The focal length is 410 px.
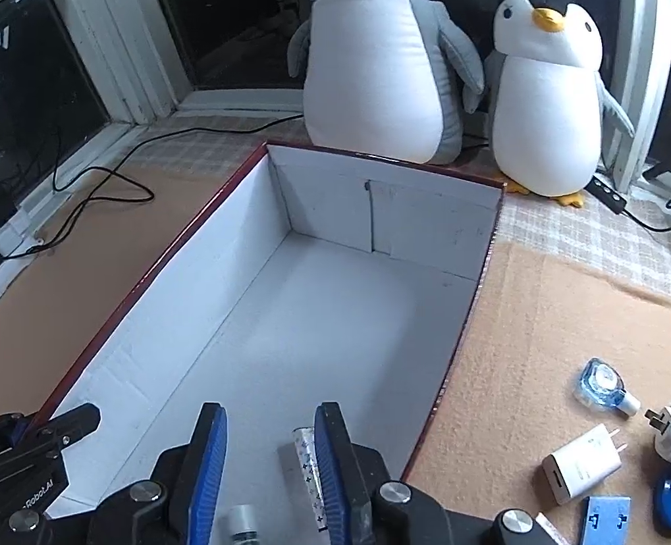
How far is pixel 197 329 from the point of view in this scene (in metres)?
0.29

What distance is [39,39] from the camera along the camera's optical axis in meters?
0.43

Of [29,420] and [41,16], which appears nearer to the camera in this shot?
[29,420]

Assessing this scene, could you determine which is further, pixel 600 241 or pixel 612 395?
pixel 600 241

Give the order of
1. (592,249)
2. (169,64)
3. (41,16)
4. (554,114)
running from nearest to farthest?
(554,114) → (592,249) → (41,16) → (169,64)

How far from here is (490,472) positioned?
23.0 cm

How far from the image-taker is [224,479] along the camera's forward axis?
24.1 cm

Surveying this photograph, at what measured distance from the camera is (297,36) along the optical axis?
410 mm

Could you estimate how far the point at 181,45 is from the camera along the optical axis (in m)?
0.58

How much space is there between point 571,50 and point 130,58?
0.62m

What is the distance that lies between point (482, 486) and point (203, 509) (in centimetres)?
21.6

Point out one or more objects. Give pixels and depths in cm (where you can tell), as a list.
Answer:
- white cap (242, 518): 22.0 cm
- white charger block (581, 466): 20.3 cm
- table (518, 314): 30.7 cm
- patterned silver tube (309, 472)
- white-lined box (334, 314): 32.3 cm
- blue-and-clear small bottle (600, 384)

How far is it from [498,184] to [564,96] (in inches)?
6.15

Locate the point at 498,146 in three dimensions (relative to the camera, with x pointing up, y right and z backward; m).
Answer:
(0.130, 0.171, -0.382)

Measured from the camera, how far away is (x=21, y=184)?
48.2 cm

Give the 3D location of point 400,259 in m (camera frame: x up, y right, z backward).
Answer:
(0.012, 0.056, -0.352)

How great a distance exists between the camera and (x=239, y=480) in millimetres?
241

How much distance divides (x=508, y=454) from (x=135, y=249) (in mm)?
405
